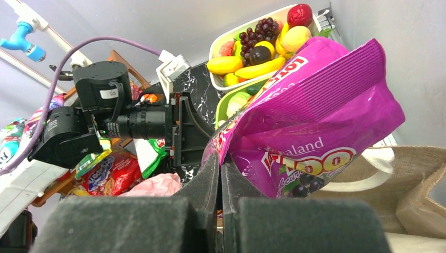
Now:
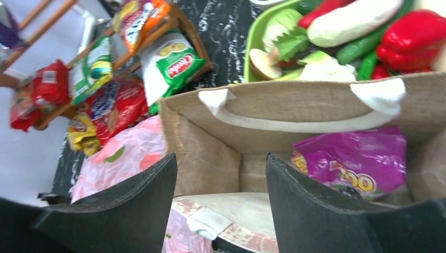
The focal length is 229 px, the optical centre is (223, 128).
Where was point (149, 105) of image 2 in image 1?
[142, 171]
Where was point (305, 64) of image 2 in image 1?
hidden
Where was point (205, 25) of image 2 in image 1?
hidden
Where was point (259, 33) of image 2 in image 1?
[223, 109]
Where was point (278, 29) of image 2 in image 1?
[235, 106]
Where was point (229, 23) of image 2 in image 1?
[201, 103]
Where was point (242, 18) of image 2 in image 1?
[210, 98]
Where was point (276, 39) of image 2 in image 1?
[235, 113]
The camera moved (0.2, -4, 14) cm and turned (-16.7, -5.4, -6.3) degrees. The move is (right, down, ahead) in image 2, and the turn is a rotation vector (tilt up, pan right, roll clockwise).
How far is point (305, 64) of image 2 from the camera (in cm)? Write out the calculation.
Match in image 1: hidden, so can't triangulate
Depth by eye ≈ 39.8 cm
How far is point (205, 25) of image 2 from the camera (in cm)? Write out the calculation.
Match in image 1: hidden, so can't triangulate
Depth by eye ≈ 67.1 cm
